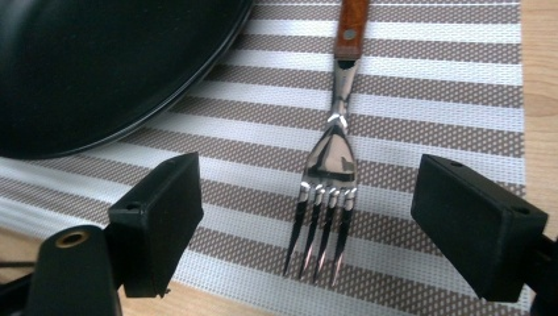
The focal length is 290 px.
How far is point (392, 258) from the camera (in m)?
0.113
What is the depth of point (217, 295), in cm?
12.4
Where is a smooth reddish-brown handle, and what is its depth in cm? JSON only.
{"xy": [348, 50], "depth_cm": 13.9}
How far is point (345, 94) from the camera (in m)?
0.137
